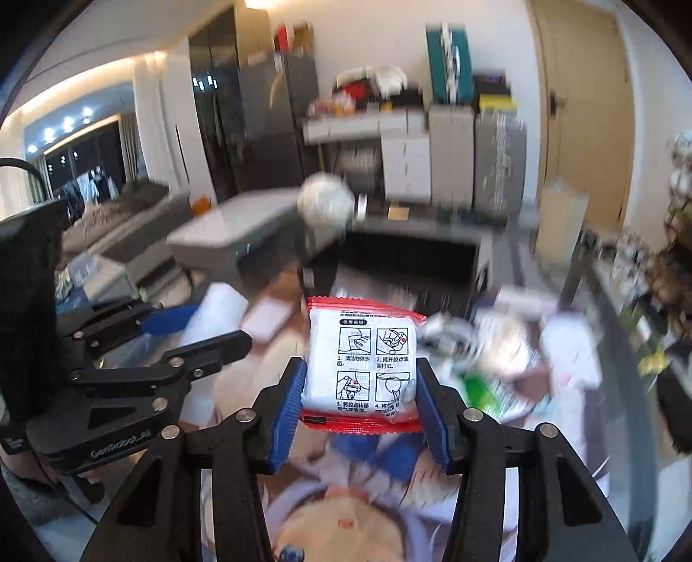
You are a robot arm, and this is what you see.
How far is the surface at (x=219, y=253) from me, looking through this camera? Use a full sentence.
Answer: The range from the camera to the surface at (x=219, y=253) is 83.8 cm.
Less than 80 cm between the lens and the surface at (x=336, y=121)? (Y/N)
Answer: N
Would you say the surface at (x=164, y=294) or the surface at (x=241, y=365) is farther from the camera? Use a full sentence.
Answer: Out of the surface at (x=164, y=294) and the surface at (x=241, y=365), the one further from the camera is the surface at (x=164, y=294).
Is the surface at (x=374, y=476) more distant from the camera than 40 cm? (Y/N)
Answer: N
What is the depth value of the surface at (x=438, y=186)? Use a full sentence.
Answer: From the lens, the surface at (x=438, y=186) is about 162.0 cm away.
I want to know how far the surface at (x=542, y=266) is from the camera. Use a full sentence.
Answer: From the viewpoint of this photo, the surface at (x=542, y=266) is 35.2 cm away.
